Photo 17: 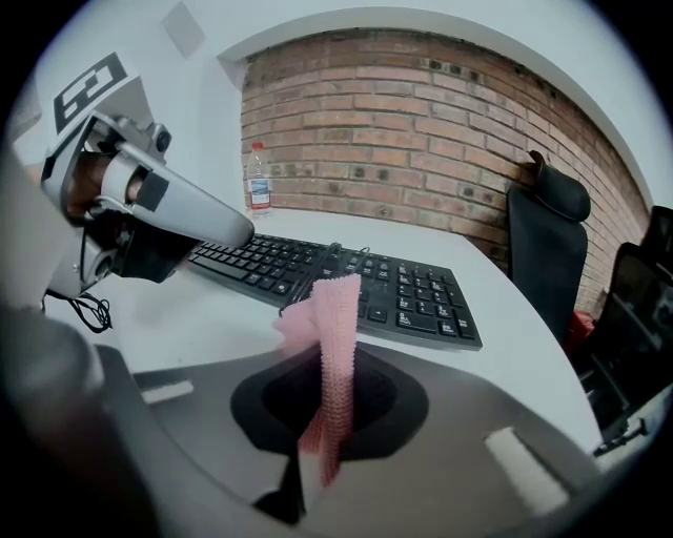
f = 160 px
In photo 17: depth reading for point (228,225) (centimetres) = 8.8
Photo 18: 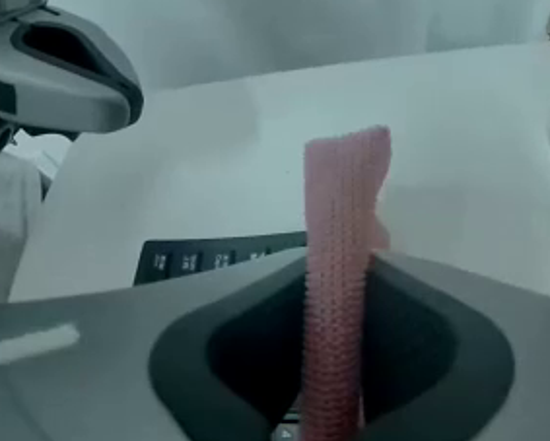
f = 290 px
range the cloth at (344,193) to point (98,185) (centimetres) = 24.3
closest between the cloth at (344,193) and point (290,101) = cloth at (344,193)
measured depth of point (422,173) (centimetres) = 17.9
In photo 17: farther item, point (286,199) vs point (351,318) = point (286,199)
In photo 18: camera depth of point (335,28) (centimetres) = 34.4
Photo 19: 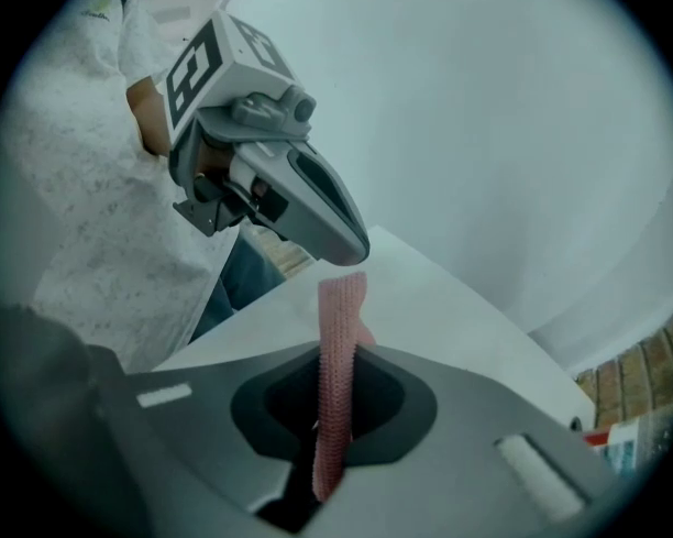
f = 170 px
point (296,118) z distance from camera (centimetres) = 9.7
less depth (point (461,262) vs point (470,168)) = point (470,168)
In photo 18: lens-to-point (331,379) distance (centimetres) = 9.2
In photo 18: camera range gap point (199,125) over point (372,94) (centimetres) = 3.6
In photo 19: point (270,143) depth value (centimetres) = 9.0
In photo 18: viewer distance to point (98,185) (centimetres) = 25.7
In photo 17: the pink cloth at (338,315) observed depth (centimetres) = 8.3
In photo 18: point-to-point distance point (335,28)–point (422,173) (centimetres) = 29.2
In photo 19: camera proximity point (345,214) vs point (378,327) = point (345,214)
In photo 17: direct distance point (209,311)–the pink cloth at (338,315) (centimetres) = 16.0
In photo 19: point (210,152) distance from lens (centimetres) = 7.9
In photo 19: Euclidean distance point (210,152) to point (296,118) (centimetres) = 6.7
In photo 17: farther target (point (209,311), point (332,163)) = point (332,163)
